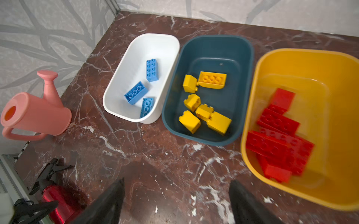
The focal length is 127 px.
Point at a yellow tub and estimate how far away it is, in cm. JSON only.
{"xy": [310, 65], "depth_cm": 25.8}
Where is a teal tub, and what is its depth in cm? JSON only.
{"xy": [213, 54], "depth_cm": 34.9}
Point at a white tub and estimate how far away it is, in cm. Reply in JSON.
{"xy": [116, 87], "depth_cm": 36.9}
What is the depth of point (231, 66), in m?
0.338
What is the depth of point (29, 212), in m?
0.193
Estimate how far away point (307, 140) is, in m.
0.248
